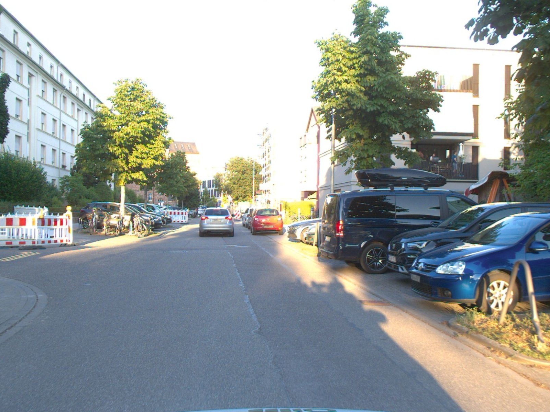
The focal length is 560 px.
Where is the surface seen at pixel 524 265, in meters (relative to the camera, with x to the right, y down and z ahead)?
(3.63, 0.83, 8.15)

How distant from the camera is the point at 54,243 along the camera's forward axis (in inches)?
770

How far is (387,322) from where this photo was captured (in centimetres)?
784

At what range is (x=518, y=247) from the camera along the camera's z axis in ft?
27.2

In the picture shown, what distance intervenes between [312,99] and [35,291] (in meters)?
13.7

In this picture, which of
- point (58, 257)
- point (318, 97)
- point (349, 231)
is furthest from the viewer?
point (318, 97)

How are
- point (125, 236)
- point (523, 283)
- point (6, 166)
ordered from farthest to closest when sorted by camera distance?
point (6, 166), point (125, 236), point (523, 283)

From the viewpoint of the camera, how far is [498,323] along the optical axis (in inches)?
284

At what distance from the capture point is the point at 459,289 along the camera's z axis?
814 cm

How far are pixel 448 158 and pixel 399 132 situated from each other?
3007 centimetres

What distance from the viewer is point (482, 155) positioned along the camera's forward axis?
41.3m

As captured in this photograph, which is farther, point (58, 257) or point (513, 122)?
point (513, 122)

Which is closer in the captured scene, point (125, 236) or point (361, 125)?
point (361, 125)

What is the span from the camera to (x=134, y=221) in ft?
87.9

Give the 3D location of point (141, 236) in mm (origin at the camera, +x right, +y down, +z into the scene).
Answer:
(-6454, 1406, 26602)

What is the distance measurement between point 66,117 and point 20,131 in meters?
15.2

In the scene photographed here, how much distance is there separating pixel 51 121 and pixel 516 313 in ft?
183

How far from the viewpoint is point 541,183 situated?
1795 cm

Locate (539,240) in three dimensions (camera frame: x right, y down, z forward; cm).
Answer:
(397, 49, 841)

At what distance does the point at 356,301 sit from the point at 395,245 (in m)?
2.53

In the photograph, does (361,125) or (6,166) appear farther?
(6,166)

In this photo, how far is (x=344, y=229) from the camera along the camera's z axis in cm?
1301

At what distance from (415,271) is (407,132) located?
9680mm
